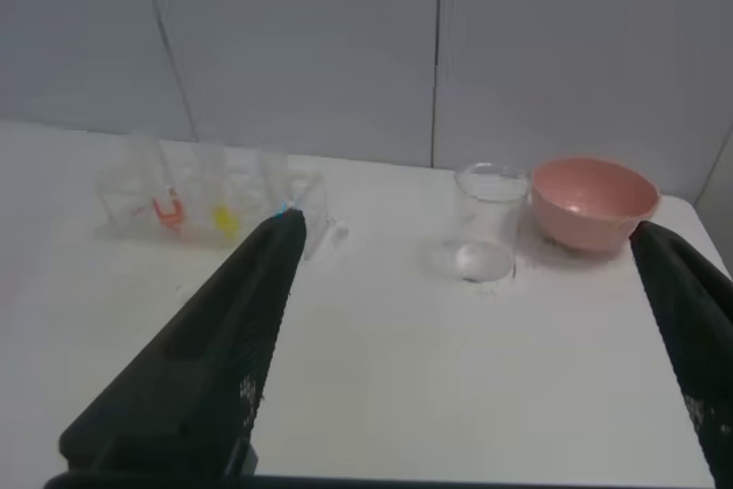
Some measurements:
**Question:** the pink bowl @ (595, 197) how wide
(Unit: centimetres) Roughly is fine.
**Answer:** 15 centimetres

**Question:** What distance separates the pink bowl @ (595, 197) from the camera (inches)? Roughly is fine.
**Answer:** 22 inches

